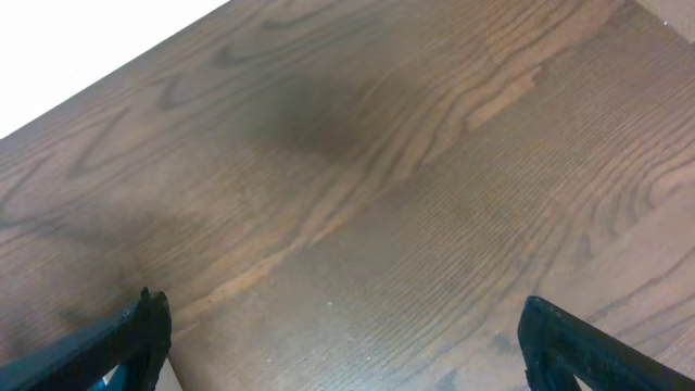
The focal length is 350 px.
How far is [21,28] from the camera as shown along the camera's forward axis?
363 mm

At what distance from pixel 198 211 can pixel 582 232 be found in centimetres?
41.8

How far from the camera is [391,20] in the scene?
1.502ft

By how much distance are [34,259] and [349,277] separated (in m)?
0.363

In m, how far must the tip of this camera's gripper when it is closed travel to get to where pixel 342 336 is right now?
0.279

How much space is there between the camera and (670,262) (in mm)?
350

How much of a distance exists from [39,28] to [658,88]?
69.0 centimetres

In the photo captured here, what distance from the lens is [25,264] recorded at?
400mm

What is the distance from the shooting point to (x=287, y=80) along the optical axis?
443 mm

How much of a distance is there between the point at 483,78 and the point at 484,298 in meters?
0.255

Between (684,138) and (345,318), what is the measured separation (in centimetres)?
41.8

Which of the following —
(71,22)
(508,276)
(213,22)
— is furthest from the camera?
(213,22)

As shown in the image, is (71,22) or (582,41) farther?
(582,41)

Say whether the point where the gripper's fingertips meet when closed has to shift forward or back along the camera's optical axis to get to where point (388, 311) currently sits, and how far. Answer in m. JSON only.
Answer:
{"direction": "forward", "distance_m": 0.261}

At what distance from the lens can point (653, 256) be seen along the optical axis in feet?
1.156

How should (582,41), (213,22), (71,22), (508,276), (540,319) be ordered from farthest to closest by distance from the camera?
(213,22) > (582,41) > (71,22) > (508,276) > (540,319)

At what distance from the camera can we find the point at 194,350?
14.17 inches

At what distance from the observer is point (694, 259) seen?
1.145ft

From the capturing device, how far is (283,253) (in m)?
0.381

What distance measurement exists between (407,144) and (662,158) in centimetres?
27.6

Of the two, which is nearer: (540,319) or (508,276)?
(540,319)

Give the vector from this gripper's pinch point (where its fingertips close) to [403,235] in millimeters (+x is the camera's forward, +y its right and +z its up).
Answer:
(282, 63, -9)

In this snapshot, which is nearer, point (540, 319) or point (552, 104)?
point (540, 319)

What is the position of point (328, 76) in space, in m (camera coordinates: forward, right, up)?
(0.440, -0.020, 0.147)

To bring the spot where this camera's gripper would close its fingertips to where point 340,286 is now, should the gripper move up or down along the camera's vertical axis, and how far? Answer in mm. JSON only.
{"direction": "down", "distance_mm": 61}

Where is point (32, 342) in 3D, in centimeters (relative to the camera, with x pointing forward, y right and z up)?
(37.5, -33.5, -15.9)

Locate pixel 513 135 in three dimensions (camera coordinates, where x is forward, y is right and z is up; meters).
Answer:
(0.400, 0.192, 0.067)
